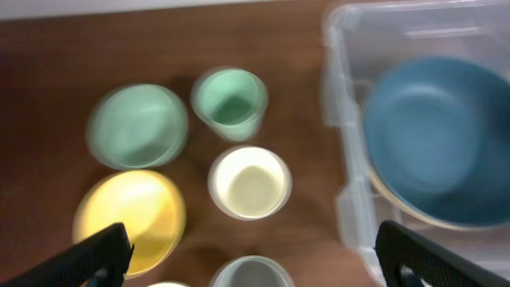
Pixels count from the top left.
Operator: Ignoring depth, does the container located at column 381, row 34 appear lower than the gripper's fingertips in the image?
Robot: no
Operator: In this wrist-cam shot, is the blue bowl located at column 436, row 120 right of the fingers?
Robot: yes
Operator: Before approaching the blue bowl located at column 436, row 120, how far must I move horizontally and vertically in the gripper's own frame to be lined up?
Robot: right 0.248 m; down 0.054 m
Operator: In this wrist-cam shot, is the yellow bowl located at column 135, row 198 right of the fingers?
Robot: no
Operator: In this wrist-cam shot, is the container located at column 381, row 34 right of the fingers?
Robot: yes
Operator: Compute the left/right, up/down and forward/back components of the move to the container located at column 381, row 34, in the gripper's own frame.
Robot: right 0.147 m; up 0.055 m; forward 0.255 m
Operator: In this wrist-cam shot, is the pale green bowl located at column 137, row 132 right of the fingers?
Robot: no
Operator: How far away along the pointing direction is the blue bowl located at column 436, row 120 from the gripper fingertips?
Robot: 0.260 m
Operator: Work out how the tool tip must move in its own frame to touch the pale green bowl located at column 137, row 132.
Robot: left 0.180 m; down 0.085 m; forward 0.289 m
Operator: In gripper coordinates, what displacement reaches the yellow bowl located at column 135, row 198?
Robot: left 0.163 m; down 0.149 m; forward 0.211 m
